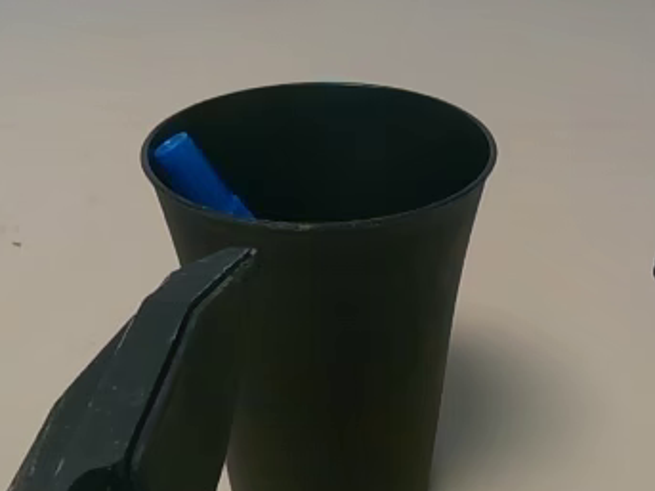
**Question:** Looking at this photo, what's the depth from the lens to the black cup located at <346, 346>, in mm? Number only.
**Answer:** 166

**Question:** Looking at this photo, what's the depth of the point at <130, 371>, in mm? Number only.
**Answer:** 92

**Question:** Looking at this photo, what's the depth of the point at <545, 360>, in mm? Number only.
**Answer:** 286

